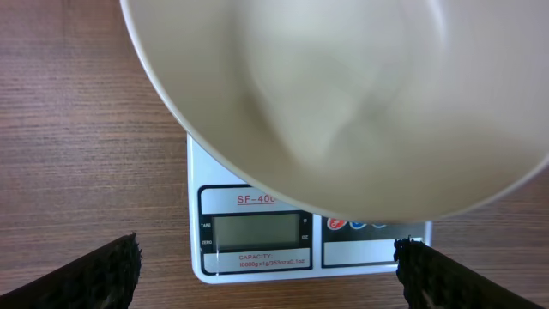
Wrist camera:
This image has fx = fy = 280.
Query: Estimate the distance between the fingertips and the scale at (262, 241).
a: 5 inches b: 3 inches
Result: b
